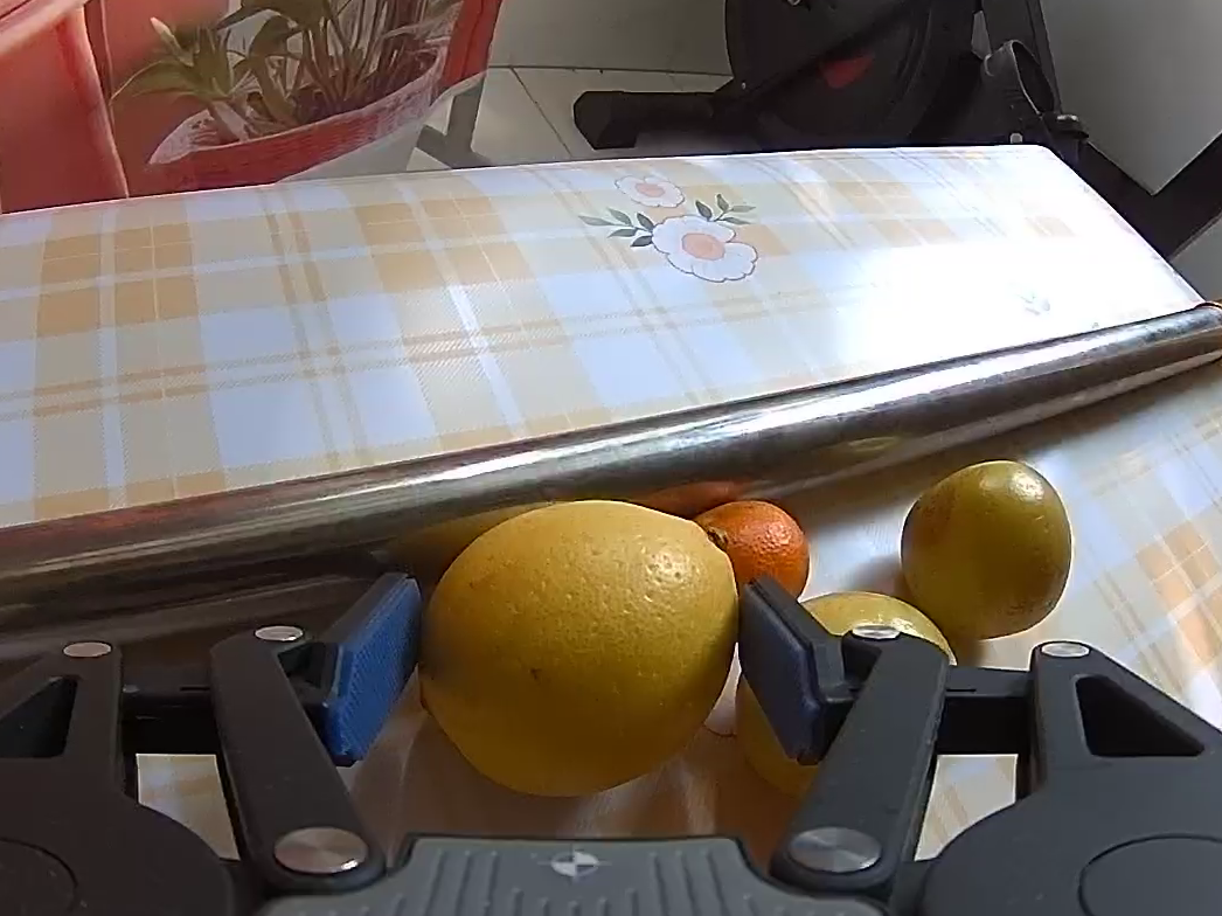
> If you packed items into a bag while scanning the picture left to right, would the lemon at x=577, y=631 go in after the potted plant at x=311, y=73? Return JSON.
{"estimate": "yes"}
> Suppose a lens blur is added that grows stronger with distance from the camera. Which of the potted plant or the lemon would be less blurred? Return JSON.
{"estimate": "the lemon"}
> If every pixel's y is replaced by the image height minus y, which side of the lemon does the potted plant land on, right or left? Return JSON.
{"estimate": "left"}
